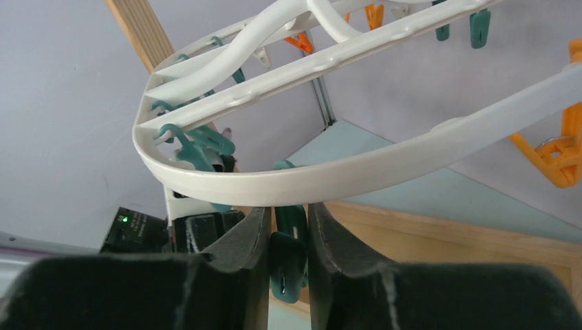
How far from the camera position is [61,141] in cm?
61.0

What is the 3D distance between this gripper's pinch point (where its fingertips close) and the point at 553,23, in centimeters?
42.4

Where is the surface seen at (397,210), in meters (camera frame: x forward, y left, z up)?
(0.573, -0.201, -0.088)

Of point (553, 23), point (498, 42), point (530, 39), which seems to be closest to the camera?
point (553, 23)

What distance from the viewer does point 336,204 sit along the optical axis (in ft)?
2.087

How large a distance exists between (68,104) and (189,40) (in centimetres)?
27.9

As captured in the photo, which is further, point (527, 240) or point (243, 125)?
point (243, 125)

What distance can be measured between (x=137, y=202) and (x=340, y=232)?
785 millimetres

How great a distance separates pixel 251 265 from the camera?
0.221 ft

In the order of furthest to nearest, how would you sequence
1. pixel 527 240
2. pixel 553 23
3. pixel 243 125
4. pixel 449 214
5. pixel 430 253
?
pixel 243 125, pixel 449 214, pixel 430 253, pixel 527 240, pixel 553 23

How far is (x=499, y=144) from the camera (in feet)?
1.711

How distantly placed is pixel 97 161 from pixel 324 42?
1.988 ft

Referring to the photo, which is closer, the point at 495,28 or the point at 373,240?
the point at 495,28

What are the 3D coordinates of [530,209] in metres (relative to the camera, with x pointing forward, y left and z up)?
(0.543, -0.440, -0.082)

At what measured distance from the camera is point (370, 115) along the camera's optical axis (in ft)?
2.607

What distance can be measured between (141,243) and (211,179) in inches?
9.15

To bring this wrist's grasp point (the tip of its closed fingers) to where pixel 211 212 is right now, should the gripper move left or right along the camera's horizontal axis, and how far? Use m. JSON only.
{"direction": "left", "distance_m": 0.072}

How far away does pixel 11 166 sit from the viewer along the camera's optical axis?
58.2 cm

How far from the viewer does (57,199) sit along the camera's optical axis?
651mm

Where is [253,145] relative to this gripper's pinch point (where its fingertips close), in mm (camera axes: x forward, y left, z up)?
(730, 117, 75)

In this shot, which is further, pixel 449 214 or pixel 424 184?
pixel 424 184

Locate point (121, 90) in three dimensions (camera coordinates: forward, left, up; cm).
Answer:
(63.1, 36.9, 16.0)

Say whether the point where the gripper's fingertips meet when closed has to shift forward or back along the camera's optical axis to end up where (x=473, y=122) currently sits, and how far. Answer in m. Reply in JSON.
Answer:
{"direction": "back", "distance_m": 0.051}

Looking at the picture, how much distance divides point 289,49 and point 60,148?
1.925 feet

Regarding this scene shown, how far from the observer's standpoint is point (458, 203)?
60.0 cm

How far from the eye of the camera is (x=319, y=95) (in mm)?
916

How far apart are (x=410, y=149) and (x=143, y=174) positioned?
0.757 meters
